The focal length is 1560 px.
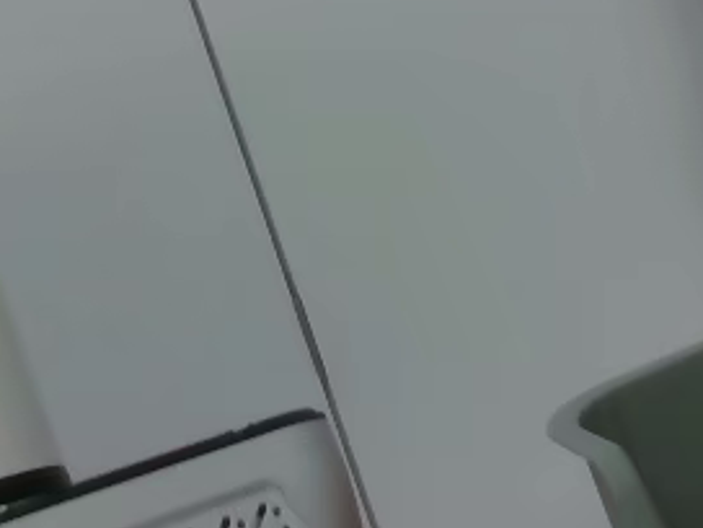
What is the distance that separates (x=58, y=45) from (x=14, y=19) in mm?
26

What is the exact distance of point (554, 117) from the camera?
84.8 centimetres

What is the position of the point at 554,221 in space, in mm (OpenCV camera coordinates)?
(109, -23, 856)

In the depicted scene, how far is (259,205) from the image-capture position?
821 millimetres

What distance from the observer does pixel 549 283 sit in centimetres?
86.0

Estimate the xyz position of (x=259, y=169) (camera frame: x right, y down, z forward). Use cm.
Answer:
(-4.8, -4.9, 81.8)

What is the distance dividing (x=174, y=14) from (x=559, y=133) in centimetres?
21.8

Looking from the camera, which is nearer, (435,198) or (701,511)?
(701,511)

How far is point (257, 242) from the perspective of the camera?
2.698 feet

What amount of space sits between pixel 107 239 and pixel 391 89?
0.556ft

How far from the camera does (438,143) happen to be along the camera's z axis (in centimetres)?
83.7

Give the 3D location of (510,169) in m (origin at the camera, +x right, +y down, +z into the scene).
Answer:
(0.085, -0.051, 0.847)

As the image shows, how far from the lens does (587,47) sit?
33.33 inches

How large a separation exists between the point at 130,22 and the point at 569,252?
10.54 inches

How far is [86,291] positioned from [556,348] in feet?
0.842

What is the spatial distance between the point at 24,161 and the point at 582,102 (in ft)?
0.983

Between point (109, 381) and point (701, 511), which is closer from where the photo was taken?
point (701, 511)

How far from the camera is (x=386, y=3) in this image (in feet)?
2.690

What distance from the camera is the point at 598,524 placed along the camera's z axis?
879 mm

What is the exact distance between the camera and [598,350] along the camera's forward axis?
869 mm

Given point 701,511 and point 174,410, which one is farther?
point 174,410
